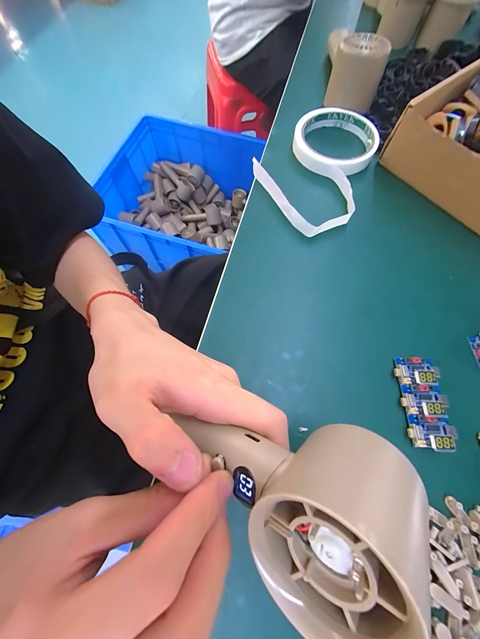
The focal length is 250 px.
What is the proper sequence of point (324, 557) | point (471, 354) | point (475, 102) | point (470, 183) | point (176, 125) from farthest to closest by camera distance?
point (176, 125)
point (475, 102)
point (470, 183)
point (471, 354)
point (324, 557)

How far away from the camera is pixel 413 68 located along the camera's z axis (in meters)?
0.317

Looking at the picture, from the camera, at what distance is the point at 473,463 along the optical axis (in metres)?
0.177

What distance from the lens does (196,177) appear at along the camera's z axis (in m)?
0.950

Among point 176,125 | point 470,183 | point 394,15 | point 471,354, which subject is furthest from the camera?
point 176,125

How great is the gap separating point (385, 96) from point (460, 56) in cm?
14.7

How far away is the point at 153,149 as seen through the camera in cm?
93.8

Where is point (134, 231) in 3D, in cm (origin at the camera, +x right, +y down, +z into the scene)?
(-30.5, -25.4, 71.9)

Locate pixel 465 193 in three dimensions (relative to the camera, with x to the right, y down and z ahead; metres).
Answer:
(0.214, -0.120, 0.236)

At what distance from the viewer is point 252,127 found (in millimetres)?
1036

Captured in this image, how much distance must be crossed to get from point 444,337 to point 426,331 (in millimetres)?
14

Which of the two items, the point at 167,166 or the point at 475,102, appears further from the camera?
the point at 167,166

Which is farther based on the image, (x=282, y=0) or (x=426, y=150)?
(x=282, y=0)

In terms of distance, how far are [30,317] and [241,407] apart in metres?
0.320

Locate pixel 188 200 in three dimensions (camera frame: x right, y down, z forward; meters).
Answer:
(-0.203, -0.468, 0.974)

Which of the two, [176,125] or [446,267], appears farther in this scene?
[176,125]

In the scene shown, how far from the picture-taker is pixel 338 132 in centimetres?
30.8

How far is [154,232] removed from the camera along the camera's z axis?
27.51 inches

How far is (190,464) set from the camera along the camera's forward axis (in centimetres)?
10.7

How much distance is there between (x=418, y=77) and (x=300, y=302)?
327mm

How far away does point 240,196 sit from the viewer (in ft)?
3.281

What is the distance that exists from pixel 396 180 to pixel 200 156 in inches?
34.38

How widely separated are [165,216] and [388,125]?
2.634ft
